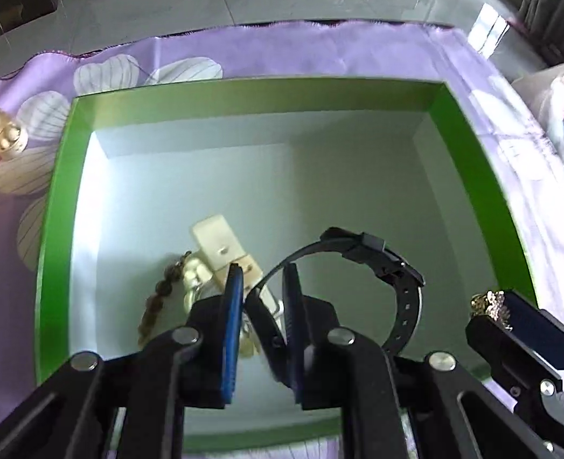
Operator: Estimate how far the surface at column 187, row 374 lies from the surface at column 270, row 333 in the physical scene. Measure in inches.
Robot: A string stretched from the surface at column 270, row 333 to the surface at column 187, row 374 would measure 1.8 in.
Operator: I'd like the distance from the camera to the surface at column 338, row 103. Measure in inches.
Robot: The surface at column 338, row 103 sits 9.0 in from the camera.
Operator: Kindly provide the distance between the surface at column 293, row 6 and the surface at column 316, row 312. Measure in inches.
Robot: Taking depth into account, the surface at column 293, row 6 and the surface at column 316, row 312 are 53.9 in apart.
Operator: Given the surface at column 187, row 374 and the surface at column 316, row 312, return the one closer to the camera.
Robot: Out of the surface at column 187, row 374 and the surface at column 316, row 312, closest to the camera is the surface at column 187, row 374.
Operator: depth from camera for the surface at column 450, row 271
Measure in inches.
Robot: The surface at column 450, row 271 lies at roughly 9.3 in from the camera.
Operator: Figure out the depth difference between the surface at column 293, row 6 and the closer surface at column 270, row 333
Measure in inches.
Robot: The depth of the surface at column 293, row 6 exceeds that of the surface at column 270, row 333 by 39.3 in.
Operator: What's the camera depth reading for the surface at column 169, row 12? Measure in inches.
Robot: The distance between the lens and the surface at column 169, row 12 is 40.2 in.
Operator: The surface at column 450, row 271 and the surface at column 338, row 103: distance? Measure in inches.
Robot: A string stretched from the surface at column 450, row 271 to the surface at column 338, row 103 would measure 6.1 in.
